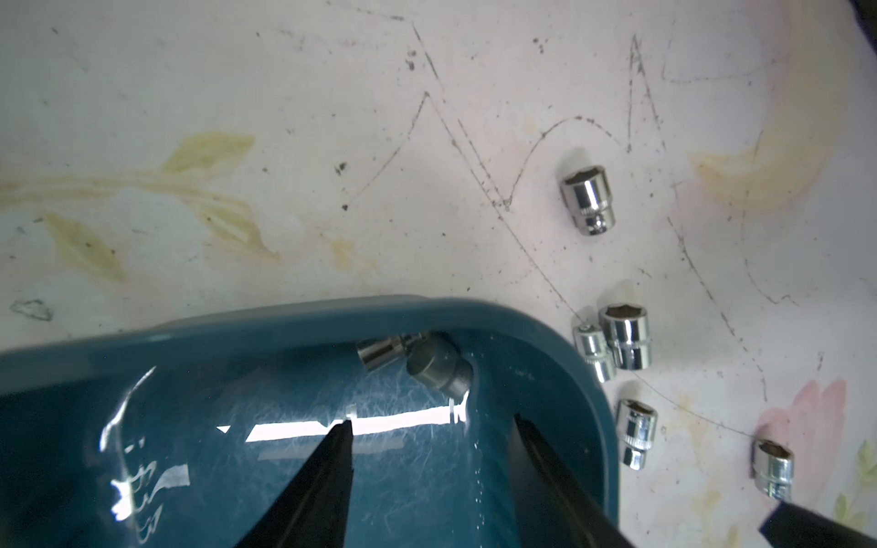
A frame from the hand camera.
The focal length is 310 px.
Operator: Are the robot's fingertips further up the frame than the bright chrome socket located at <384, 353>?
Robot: No.
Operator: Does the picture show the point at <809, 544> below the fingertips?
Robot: Yes.
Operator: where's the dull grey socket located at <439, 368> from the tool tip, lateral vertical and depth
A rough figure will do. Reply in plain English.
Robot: Looks like 0 inches to the right, 0 inches up and 1 inch forward.
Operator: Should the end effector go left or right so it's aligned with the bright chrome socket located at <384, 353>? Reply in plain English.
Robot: From what I can see, left.
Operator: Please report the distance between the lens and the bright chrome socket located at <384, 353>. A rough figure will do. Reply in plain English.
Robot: Maybe 5 inches.
